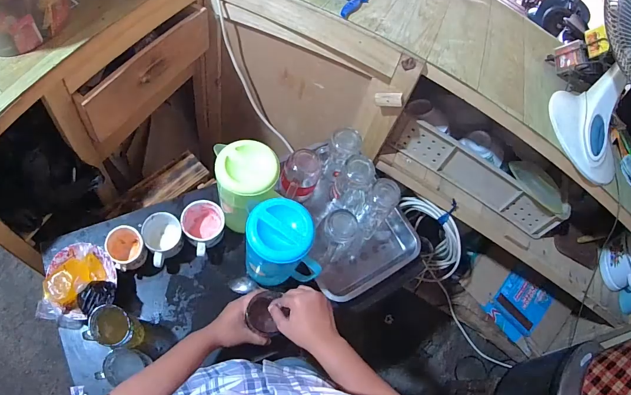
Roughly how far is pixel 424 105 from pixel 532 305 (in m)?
1.030

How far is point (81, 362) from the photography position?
56.5 centimetres

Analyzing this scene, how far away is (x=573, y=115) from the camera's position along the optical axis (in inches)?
28.36

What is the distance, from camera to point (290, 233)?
57.7 centimetres

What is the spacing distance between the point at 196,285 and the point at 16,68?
1.900ft

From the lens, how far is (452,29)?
2.621 feet

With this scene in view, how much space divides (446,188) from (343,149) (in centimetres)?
37.6

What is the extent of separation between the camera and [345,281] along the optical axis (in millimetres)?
760

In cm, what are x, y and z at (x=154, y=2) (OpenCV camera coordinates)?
(-35.1, -44.2, 67.8)

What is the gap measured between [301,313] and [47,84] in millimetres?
619

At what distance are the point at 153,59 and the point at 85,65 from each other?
0.178 meters

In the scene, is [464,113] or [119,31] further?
[464,113]

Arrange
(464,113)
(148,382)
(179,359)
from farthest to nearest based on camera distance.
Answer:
(464,113), (179,359), (148,382)

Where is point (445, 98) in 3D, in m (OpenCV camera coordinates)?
(0.381, -0.266, 0.969)

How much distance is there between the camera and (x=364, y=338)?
1539 mm

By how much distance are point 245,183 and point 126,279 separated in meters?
0.323

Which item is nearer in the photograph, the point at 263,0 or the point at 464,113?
the point at 263,0

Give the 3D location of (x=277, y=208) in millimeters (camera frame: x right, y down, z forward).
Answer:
(-61, 18, 581)

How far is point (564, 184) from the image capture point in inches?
37.33

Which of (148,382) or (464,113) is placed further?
(464,113)

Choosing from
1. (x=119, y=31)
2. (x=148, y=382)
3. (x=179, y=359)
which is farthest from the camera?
(x=119, y=31)

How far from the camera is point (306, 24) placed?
30.36 inches

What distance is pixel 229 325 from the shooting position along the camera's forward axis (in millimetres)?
582
